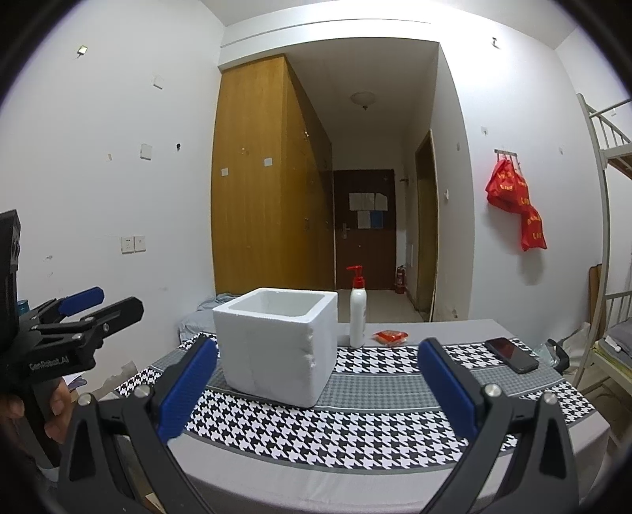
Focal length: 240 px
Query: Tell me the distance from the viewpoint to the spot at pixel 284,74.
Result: 145 cm.
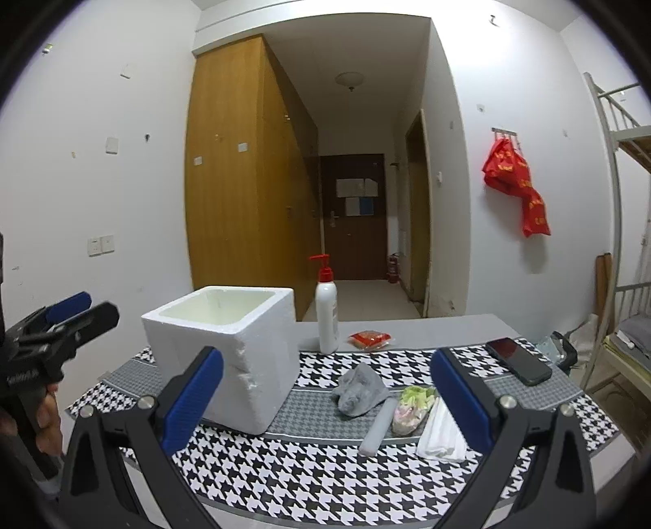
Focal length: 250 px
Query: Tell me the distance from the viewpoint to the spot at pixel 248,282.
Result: 159 cm.
